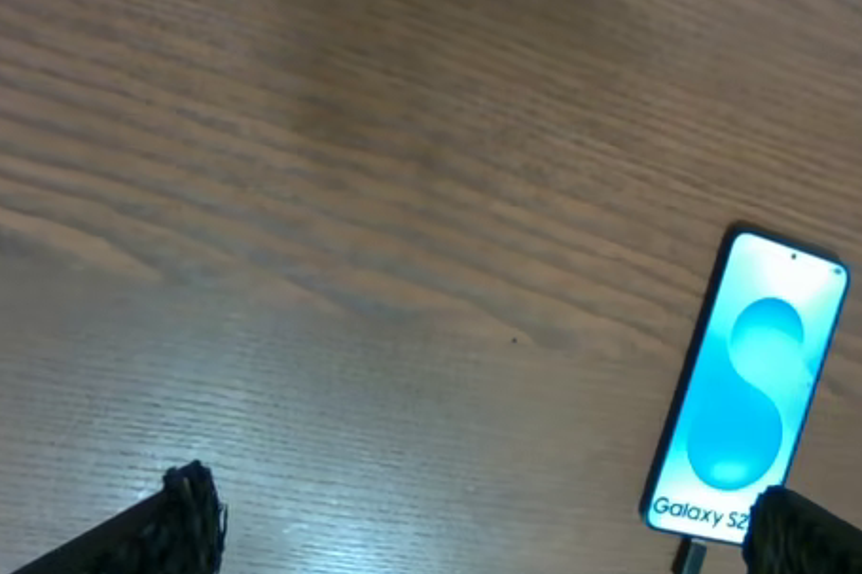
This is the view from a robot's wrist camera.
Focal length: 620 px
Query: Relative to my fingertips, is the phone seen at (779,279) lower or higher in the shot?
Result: The phone seen at (779,279) is higher in the shot.
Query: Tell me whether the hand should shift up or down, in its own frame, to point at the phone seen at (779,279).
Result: You'd move down.
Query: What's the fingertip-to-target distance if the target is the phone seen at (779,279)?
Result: Something like 266 mm.
